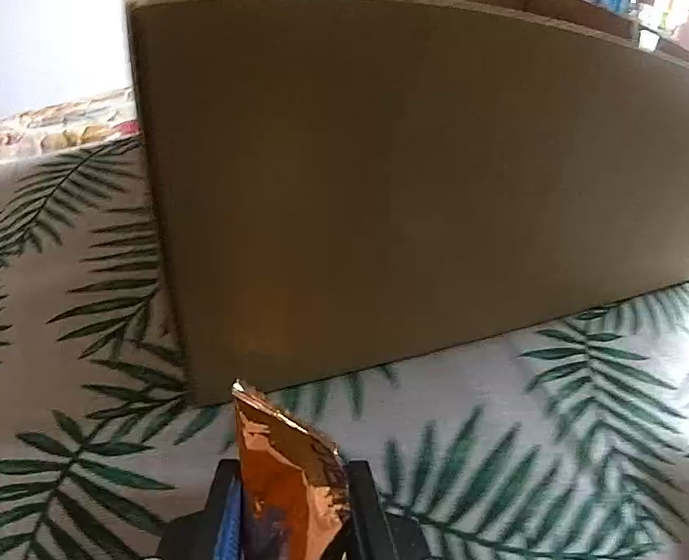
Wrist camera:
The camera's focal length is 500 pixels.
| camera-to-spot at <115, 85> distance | 170.1cm. |
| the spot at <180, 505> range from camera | 12.6cm. |
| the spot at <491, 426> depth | 16.1cm. |
